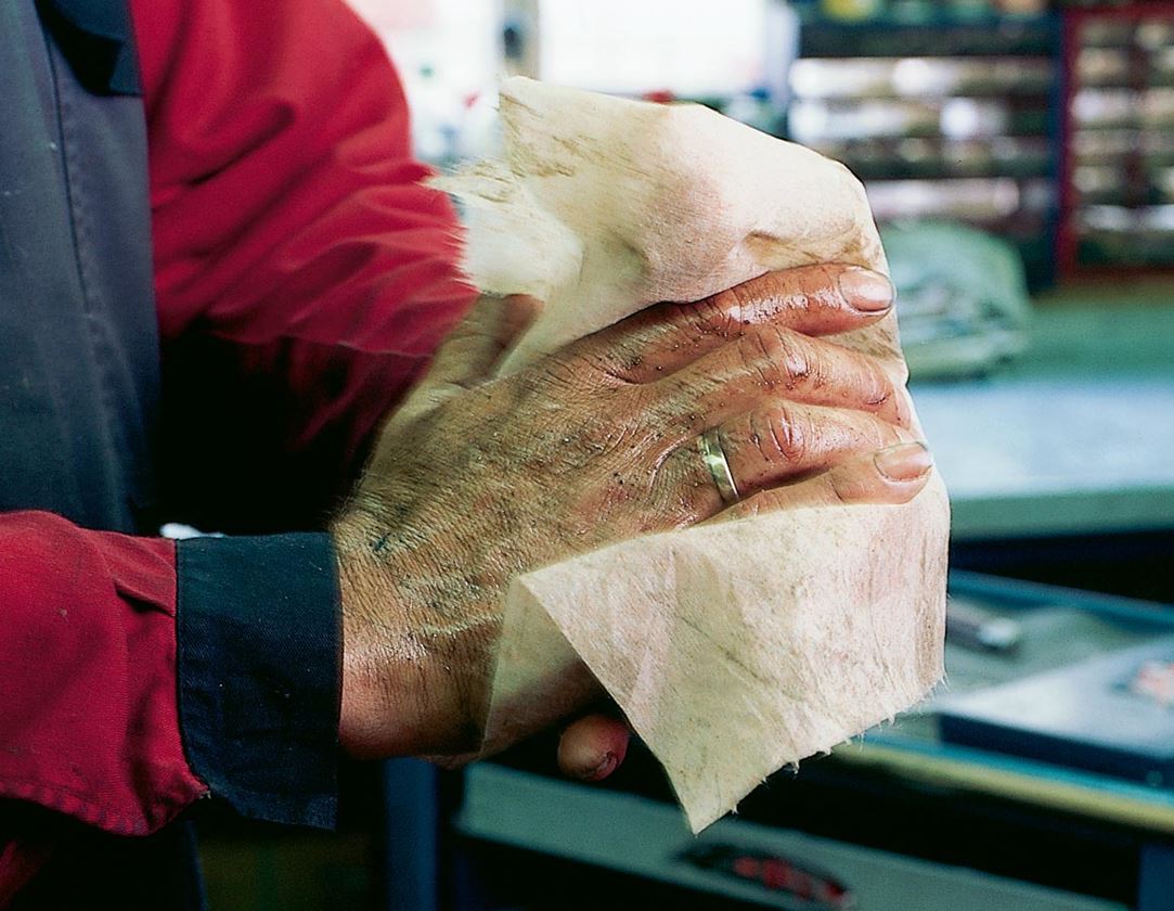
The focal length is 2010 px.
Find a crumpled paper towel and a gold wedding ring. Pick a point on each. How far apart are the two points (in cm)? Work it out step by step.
Crumpled paper towel: at (711, 588), depth ≈ 57.2 cm
Gold wedding ring: at (718, 465), depth ≈ 59.4 cm
Gap across the image ≈ 3.5 cm
Depth gap = 59.4 - 57.2 = 2.2 cm
Total distance = sqrt(gap across the image^2 + depth gap^2) = sqrt(3.5^2 + 2.2^2) = 4.1 cm
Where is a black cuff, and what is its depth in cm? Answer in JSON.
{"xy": [260, 672], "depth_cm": 56.7}
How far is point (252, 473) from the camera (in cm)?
80.0
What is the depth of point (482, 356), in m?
0.660
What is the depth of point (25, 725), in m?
0.540
